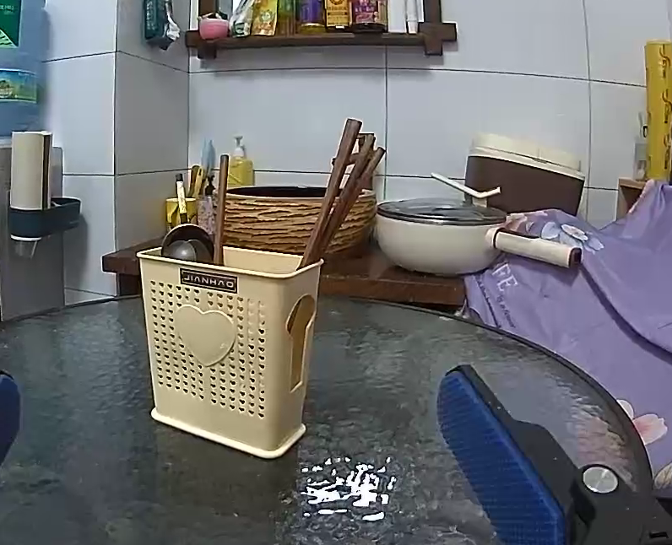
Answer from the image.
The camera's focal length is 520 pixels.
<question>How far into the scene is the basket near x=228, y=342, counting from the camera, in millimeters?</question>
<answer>Roughly 392 millimeters from the viewpoint.</answer>
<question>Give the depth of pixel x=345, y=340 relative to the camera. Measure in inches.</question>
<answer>27.4 inches.</answer>
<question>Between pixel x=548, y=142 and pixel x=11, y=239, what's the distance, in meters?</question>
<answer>Approximately 1.392 meters.</answer>
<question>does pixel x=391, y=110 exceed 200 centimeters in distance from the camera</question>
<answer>No.</answer>
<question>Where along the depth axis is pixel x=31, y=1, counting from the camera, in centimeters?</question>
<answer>Its depth is about 94.2 centimeters.</answer>
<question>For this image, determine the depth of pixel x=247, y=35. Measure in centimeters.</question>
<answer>Depth: 131.4 centimeters.</answer>
